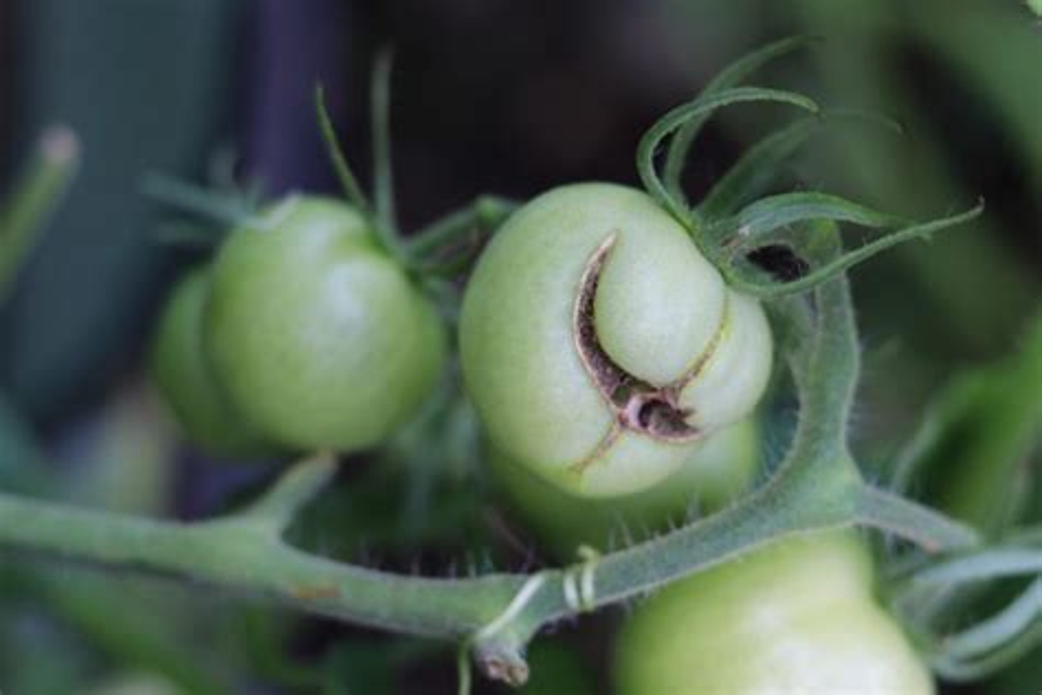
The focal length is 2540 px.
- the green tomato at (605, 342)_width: 4.5 centimeters
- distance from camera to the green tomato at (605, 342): 39.2 centimeters
